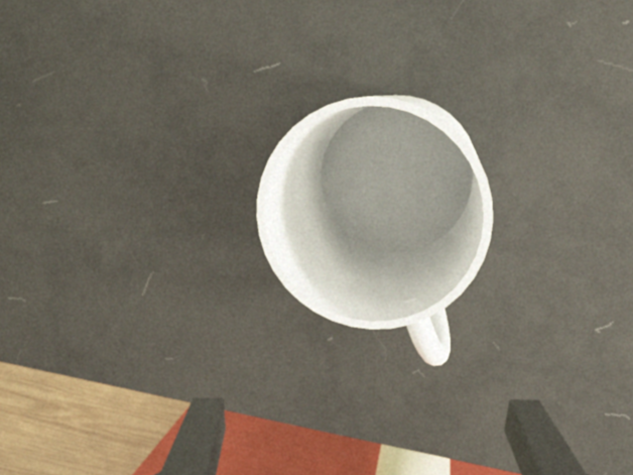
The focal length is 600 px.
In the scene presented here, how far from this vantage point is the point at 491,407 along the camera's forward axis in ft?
1.164

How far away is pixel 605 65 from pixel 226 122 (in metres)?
0.203

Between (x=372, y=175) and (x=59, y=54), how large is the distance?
0.201m

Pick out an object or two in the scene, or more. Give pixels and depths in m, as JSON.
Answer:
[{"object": "mug", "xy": [377, 216], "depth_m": 0.339}]

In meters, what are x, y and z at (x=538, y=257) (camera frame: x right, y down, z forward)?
(0.121, 0.011, 0.329)

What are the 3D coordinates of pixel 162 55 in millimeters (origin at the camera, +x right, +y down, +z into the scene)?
(-88, -104, 348)

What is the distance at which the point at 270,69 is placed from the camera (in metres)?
0.336

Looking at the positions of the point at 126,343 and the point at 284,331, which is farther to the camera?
the point at 126,343

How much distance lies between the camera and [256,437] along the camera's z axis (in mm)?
988

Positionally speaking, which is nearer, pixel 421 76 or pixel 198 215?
pixel 421 76

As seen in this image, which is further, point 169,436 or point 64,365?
point 169,436

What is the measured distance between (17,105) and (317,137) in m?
0.209

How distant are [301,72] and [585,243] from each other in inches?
7.04

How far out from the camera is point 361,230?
0.342 m

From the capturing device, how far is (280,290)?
1.200 ft

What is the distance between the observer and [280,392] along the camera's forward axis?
15.03 inches

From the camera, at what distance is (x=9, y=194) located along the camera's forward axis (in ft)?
1.279

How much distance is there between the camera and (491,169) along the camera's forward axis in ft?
1.063
